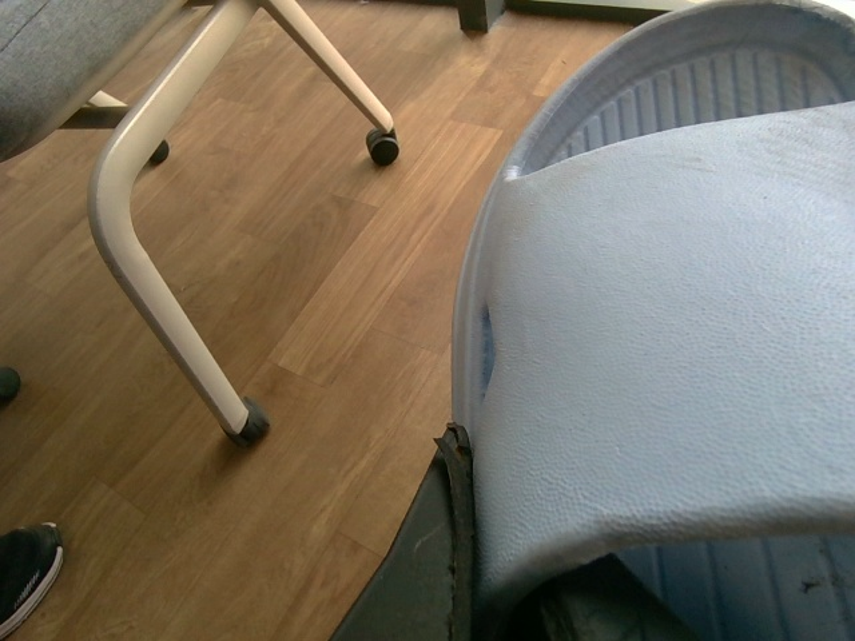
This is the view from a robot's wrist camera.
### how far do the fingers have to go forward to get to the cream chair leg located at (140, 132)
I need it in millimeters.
363 millimeters

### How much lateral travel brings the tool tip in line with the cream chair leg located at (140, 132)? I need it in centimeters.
23.5 centimeters to the left

